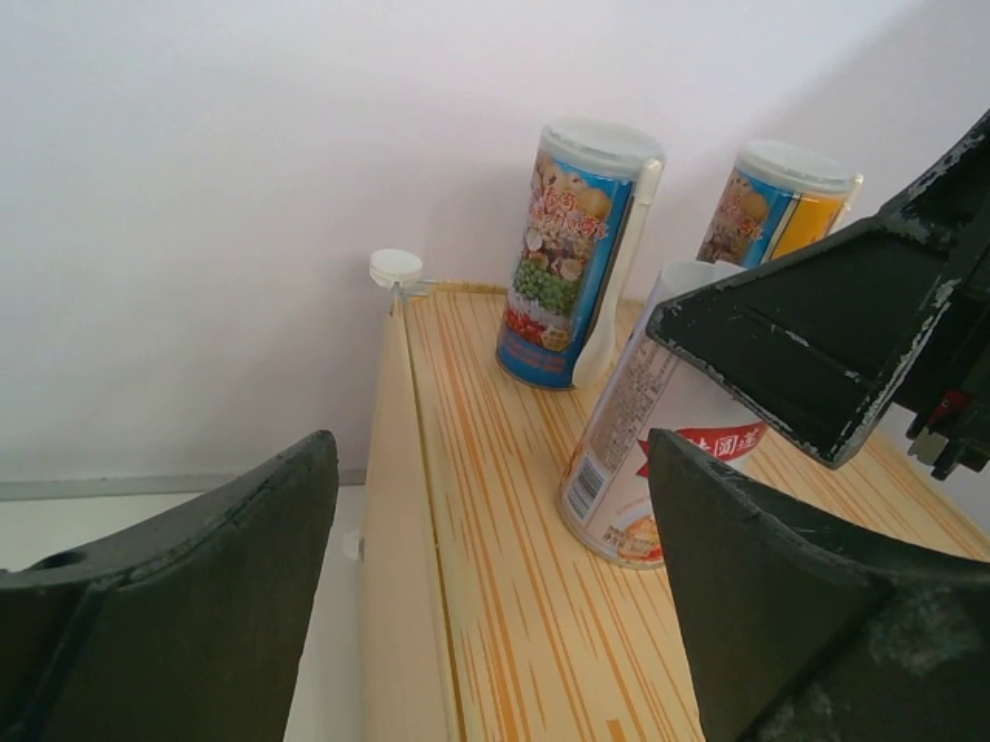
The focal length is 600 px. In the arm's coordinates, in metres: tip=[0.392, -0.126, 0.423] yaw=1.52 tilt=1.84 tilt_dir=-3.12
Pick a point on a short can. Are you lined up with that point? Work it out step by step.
Short can: pixel (634, 466)
Going straight down, the gripper lands at: (420, 687)
Gap right in the image ≈ 0.068 m
Gap up in the image ≈ 0.061 m
Image right, in the arm's axes = (cos(yaw), sin(yaw)) = (cos(1.52), sin(1.52)) = (0.051, 0.999)
Image up, in the arm's axes = (-sin(yaw), cos(yaw)) = (-0.999, 0.051)
Move = gap right × image right + gap up × image up = 0.068 × (0.051, 0.999) + 0.061 × (-0.999, 0.051) = (-0.057, 0.071) m
Target = tip + move = (0.392, -0.126) + (-0.057, 0.071) = (0.335, -0.055) m
Length of the move = √((-0.057)² + 0.071²) = 0.091 m
Lined up (within 0.02 m)? 0.091 ≥ 0.02, so no
